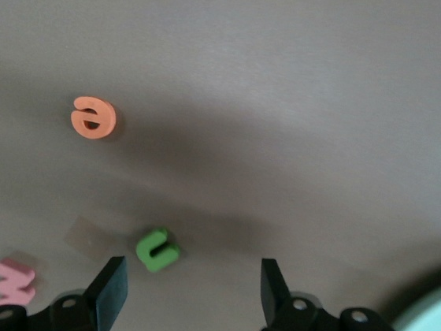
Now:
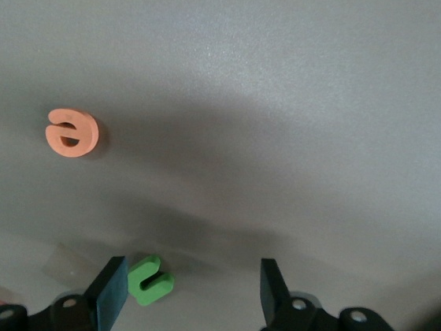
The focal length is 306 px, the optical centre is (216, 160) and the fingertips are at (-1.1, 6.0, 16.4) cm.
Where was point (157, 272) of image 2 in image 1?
[164, 242]
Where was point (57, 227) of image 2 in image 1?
[77, 201]
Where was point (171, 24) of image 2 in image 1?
[180, 24]
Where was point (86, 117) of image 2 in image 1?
[106, 105]
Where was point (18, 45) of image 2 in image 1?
[49, 42]
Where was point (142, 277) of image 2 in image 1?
[152, 245]
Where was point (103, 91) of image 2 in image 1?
[121, 82]
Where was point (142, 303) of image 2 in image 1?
[151, 270]
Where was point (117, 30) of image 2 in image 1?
[134, 29]
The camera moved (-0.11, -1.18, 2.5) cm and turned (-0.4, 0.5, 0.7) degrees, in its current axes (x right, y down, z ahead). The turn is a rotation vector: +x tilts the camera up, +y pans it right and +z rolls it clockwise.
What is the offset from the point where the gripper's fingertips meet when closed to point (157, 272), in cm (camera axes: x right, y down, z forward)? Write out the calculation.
In image 1: (164, 242)
Lens distortion: small
With the camera's turn undone = (164, 242) rotated by (0.4, -0.5, -0.7) degrees = (162, 240)
Disparity in y = 240 - 272 = -32 px
Pixels from centre = 240 - 160 = 80 px
Depth = (focal length * move down - pixels from centre * move ahead) / disparity = (306 * (-1.18) - 80 * 2.5) / (-32) = (-361.08 - 200) / (-32) = -561.08 / (-32) = 17.5 cm
Right of the camera = (x - centre x) * depth / focal length = (157 - 216) * 17.5 / 306 = -3.4 cm
Down from the camera = (y - centre y) * depth / focal length = (272 - 160) * 17.5 / 306 = 6.4 cm
From the fingertips = (right, down, depth) - fingertips = (-3.4, 6.4, 17.5) - (-1.1, 6.0, 16.4) = (-2.3, 0.4, 1.1) cm
Would closing now pinch that exact spot? maybe
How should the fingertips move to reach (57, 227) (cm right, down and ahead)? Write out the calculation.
In image 1: (77, 201)
Lens distortion: small
With the camera's turn undone = (77, 201) rotated by (0.4, -0.5, -0.7) degrees = (74, 201)
Disparity in y = 201 - 227 = -26 px
Pixels from centre = 201 - 160 = 41 px
Depth = (focal length * move down - pixels from centre * move ahead) / disparity = (306 * (-1.18) - 41 * 2.5) / (-26) = (-361.08 - 102.5) / (-26) = -463.58 / (-26) = 17.8 cm
Right of the camera: about -9.4 cm
Down from the camera: about 3.9 cm
From the fingertips = (right, down, depth) - fingertips = (-9.4, 3.9, 17.8) - (-1.1, 6.0, 16.4) = (-8.3, -2.1, 1.4) cm
Would closing now pinch that exact spot? no
